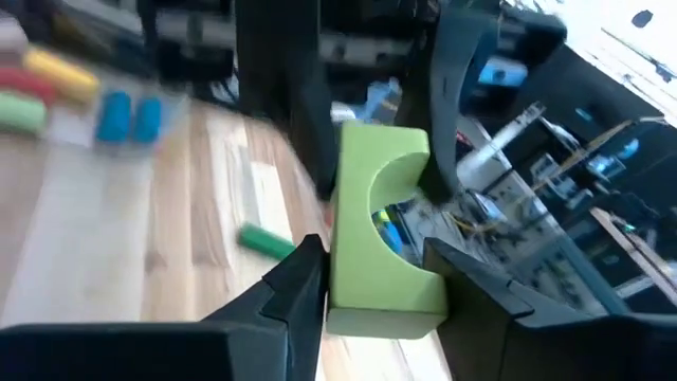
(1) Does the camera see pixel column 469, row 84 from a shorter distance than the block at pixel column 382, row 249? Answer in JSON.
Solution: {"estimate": false}
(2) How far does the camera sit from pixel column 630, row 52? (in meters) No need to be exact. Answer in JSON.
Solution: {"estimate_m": 2.83}
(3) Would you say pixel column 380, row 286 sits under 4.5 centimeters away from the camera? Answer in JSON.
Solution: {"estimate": false}
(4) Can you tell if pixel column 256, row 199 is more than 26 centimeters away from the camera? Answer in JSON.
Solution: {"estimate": true}
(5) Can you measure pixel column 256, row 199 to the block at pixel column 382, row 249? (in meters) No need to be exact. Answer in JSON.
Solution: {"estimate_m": 0.40}
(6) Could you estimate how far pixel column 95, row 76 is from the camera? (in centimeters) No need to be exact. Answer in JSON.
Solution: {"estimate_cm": 43}
